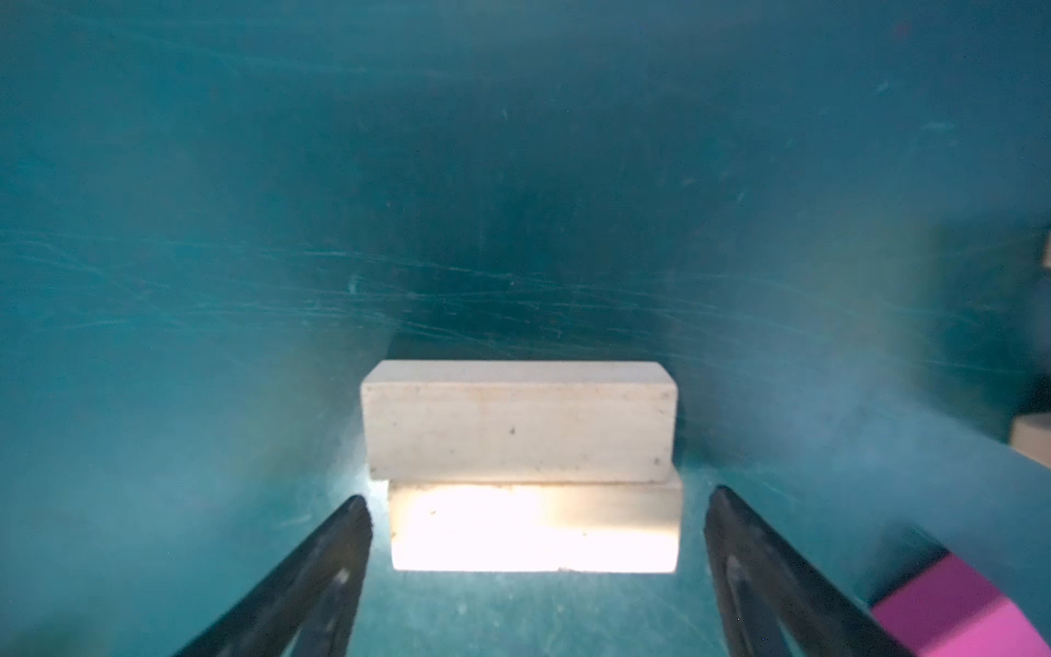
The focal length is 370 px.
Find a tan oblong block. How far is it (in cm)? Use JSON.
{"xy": [479, 528], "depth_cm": 9.4}
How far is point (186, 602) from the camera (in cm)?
11.6
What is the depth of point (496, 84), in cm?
8.6
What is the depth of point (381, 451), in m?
0.089
